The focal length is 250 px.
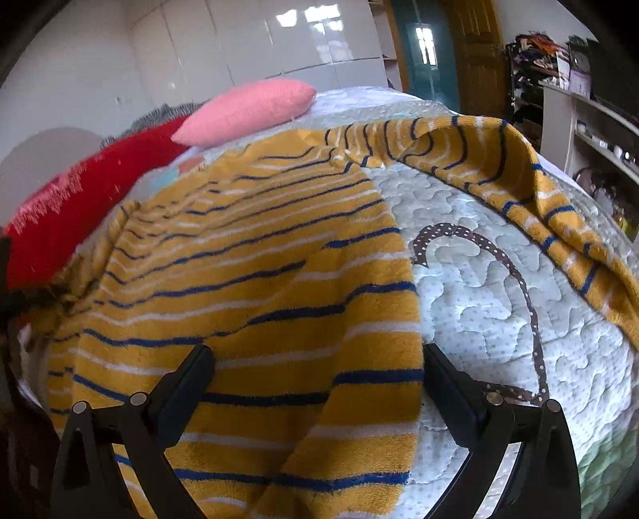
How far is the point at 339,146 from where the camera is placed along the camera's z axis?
0.26 metres

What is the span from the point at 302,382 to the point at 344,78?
2249mm

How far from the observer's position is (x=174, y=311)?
142 millimetres

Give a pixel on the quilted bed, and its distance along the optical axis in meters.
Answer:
(499, 303), 0.102 meters

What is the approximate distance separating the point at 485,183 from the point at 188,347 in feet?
0.83

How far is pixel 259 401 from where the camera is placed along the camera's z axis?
0.10 meters

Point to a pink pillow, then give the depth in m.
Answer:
(247, 107), 0.505 m

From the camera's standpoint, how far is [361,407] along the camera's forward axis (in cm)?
7.8

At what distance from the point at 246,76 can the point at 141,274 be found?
7.117 feet

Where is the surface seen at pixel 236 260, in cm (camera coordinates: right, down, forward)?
(-5.5, -1.0, 16.6)

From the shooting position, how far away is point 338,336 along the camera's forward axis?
4.21 inches

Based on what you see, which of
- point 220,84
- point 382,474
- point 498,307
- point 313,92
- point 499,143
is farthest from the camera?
point 220,84

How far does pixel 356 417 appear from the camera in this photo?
76mm

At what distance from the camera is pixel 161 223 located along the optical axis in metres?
0.27

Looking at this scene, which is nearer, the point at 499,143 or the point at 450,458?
the point at 450,458

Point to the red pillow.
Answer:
[72, 207]

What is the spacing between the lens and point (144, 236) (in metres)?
0.25

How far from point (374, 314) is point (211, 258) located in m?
0.13

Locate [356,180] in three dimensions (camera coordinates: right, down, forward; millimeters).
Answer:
(36, -84, 204)

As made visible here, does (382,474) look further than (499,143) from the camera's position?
No

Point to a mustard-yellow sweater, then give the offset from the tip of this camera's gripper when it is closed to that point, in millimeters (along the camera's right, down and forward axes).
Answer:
(255, 280), offset (-37, -34, 18)
